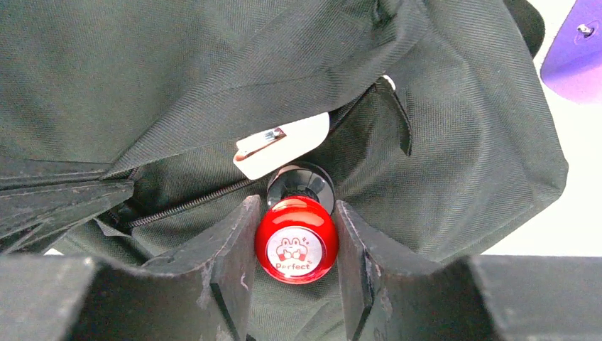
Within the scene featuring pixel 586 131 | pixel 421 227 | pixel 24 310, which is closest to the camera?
pixel 24 310

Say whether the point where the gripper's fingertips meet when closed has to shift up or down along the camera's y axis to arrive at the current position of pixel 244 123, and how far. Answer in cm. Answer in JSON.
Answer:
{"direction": "up", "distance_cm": 3.8}

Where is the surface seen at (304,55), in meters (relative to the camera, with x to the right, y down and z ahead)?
(0.001, -0.052, 0.138)

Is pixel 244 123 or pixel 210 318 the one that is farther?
pixel 244 123

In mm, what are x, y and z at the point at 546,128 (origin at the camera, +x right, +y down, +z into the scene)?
(144, -25, 179)

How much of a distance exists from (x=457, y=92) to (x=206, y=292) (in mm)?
154

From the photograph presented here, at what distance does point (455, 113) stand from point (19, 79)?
0.792 ft

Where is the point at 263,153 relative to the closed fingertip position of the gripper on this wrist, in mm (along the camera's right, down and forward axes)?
(-19, -27, 20)

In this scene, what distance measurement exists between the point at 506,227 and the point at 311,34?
0.578 feet

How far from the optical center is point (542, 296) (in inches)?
1.28

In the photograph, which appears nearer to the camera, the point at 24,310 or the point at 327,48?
the point at 24,310

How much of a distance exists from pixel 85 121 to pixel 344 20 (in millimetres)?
164

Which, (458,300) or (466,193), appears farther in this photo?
(466,193)

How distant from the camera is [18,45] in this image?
166mm

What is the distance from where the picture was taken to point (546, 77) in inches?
11.58

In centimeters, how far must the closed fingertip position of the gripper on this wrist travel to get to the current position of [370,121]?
6.2

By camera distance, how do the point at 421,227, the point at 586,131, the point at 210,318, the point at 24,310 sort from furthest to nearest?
1. the point at 586,131
2. the point at 421,227
3. the point at 210,318
4. the point at 24,310

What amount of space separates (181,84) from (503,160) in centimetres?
19.3

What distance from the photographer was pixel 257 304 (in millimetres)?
183

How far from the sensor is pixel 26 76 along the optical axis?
0.565ft

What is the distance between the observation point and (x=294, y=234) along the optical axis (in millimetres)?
121

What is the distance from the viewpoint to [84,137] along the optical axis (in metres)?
0.189

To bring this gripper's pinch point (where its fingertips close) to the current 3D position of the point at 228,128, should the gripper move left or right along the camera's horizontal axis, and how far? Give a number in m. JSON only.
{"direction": "left", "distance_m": 0.031}

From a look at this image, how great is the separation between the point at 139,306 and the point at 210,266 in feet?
0.090

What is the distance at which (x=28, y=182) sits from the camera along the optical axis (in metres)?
0.108

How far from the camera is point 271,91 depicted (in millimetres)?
140

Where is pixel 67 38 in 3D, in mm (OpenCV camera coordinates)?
(-131, -74, 169)
